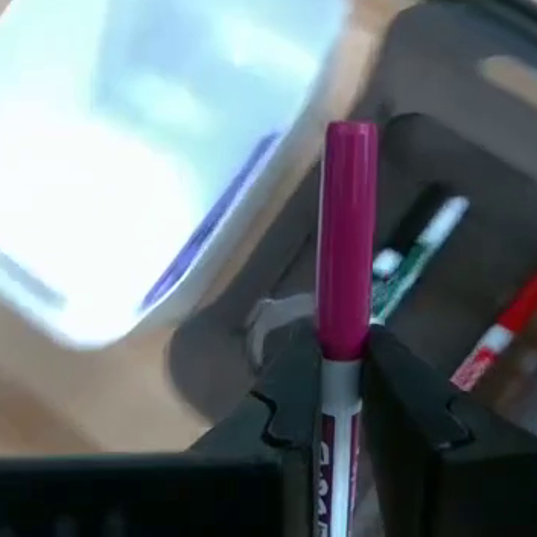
Input: In standard image pixel coordinates, would the check x(the magenta-capped marker located at (x=350, y=163)) < x(the red marker located at (x=536, y=291)) pass?
Output: Yes
Input: Asked which side of the red marker located at (x=536, y=291) the magenta marker located at (x=346, y=225) is on, which answer would be a lie, right or left?
Output: Right
Input: With a depth crop keeping only points closer than some threshold, which of the magenta-capped marker located at (x=350, y=163) or the red marker located at (x=536, y=291) could be kept while the other is removed?
Output: The magenta-capped marker
Input: If the gripper traveled in a straight line from the camera to each object, which trip would be longer, the magenta-capped marker located at (x=350, y=163) or the red marker located at (x=536, y=291)?
Output: The red marker
